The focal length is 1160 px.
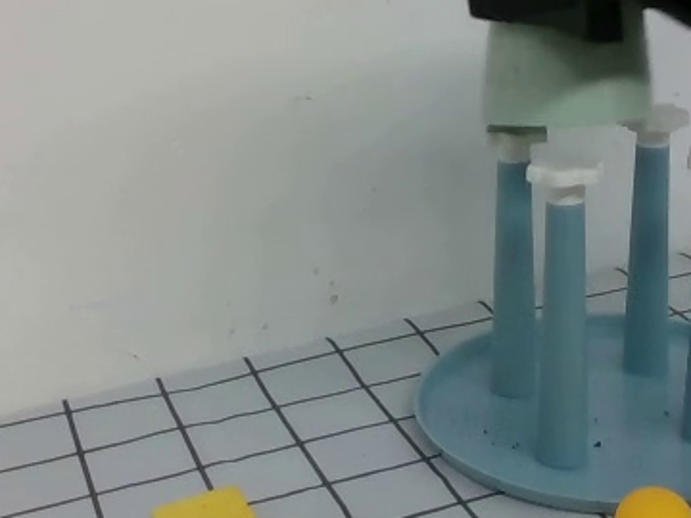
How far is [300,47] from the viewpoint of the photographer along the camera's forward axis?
23.57 inches

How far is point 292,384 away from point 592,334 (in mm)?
165

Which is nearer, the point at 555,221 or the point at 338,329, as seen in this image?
the point at 555,221

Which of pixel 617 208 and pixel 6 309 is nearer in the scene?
pixel 6 309

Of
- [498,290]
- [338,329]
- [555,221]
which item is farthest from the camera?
[338,329]

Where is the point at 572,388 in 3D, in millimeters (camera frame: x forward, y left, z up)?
(502, -99, -57)

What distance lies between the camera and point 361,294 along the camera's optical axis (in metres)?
0.660

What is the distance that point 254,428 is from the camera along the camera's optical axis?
22.34 inches

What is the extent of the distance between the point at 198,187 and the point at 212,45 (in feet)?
0.235

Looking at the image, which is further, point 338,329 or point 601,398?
point 338,329

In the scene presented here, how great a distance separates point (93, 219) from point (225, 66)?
10.0cm

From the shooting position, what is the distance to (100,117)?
0.573m

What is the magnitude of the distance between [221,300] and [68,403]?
0.309ft

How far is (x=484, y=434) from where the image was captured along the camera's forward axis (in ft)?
1.786

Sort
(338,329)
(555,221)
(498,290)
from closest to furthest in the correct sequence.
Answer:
(555,221) → (498,290) → (338,329)

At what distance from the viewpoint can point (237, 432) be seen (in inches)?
22.29

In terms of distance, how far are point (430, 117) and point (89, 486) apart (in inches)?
10.44

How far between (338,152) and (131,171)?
0.359 ft

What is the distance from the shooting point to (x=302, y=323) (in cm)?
65.2

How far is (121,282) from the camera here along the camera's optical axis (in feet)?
1.983

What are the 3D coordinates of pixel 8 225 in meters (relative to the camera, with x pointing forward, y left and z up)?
(0.574, 0.160, 0.016)

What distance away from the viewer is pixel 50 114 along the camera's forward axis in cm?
56.4

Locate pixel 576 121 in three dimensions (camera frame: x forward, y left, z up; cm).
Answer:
(46.6, -9.3, 5.5)
